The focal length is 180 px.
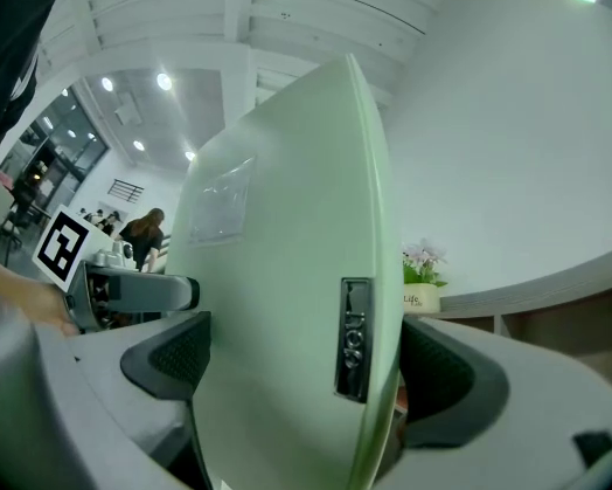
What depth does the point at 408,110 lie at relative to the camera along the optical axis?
78.8cm

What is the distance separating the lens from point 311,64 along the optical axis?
925 millimetres

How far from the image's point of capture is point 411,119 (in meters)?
0.749

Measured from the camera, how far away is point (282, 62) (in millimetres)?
991

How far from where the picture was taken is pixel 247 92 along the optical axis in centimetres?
115.0

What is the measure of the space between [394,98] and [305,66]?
0.757 meters

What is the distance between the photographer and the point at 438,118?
55.0cm

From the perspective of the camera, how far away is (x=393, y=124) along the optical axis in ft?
3.110

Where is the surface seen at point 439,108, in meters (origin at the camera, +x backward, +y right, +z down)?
(-0.538, 0.608, -0.587)

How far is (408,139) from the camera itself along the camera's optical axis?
771mm

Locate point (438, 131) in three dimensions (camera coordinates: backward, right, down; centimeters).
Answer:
(-55.3, 56.9, -46.0)

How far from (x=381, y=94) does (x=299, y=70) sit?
2.315 feet

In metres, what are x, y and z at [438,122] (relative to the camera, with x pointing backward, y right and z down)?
(-0.552, 0.585, -0.513)

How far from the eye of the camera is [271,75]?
3.717 ft

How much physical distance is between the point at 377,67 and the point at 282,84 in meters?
0.846
